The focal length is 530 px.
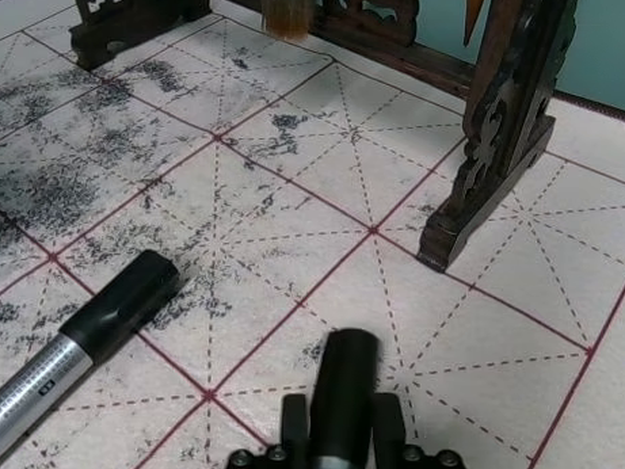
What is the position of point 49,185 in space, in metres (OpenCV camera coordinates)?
(-0.130, -0.024, 0.264)

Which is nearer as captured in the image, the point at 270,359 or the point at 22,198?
the point at 270,359

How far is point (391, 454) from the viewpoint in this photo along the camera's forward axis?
0.469ft

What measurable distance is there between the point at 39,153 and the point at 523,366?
0.253m

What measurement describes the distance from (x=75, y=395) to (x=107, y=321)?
2.8cm

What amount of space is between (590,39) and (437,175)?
0.387 feet

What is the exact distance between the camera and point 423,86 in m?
0.310

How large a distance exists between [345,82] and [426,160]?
0.263 feet

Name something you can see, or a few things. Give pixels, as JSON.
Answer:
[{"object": "water-based marker", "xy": [346, 372]}]

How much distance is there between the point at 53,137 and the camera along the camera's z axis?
0.944 ft

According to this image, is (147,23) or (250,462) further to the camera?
(147,23)

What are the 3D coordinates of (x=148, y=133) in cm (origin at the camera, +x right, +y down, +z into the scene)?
(-8.8, -5.4, 28.7)

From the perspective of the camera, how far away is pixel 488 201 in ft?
0.731

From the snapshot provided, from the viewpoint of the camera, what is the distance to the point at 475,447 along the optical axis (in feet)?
0.569

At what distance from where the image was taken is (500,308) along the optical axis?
209mm

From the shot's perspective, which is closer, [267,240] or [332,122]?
[267,240]

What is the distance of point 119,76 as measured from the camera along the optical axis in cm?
32.5

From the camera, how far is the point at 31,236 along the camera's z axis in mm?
241
